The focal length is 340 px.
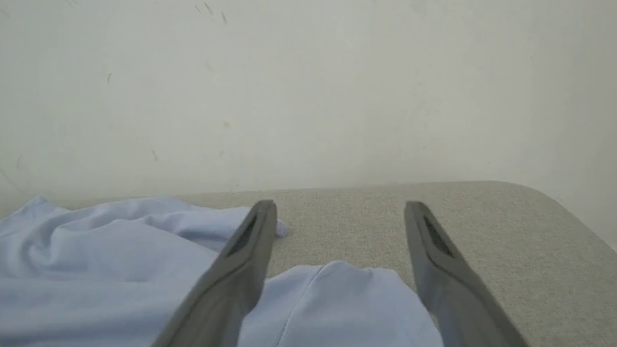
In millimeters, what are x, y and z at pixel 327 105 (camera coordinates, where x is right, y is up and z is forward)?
(29, 103, 511)

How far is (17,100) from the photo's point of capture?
1.739 feet

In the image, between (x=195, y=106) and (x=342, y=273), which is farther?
(x=195, y=106)

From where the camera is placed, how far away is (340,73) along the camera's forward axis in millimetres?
484

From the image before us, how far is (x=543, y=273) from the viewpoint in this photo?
0.275 m

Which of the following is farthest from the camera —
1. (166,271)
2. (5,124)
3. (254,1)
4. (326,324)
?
(5,124)

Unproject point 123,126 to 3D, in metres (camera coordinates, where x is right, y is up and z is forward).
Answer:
(-0.282, 0.072, 0.544)

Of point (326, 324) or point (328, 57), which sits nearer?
point (326, 324)

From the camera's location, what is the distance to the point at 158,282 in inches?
11.42

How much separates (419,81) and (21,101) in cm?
59.1

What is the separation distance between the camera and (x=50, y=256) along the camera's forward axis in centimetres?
33.7

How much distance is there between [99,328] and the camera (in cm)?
25.6

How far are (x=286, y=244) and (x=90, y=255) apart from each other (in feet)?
0.580

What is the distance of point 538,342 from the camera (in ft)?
0.726

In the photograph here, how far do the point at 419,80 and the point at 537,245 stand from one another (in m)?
0.279

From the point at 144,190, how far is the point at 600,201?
82.4 centimetres

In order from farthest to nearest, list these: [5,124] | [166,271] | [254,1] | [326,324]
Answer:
[5,124], [254,1], [166,271], [326,324]

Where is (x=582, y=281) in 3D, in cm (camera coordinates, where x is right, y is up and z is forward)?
(23.5, -9.4, 26.8)

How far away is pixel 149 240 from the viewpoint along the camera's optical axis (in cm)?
33.5

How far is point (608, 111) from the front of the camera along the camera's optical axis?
488 millimetres

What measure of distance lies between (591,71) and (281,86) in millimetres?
464

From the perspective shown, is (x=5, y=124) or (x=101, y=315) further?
(x=5, y=124)

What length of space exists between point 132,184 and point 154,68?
8.38 inches
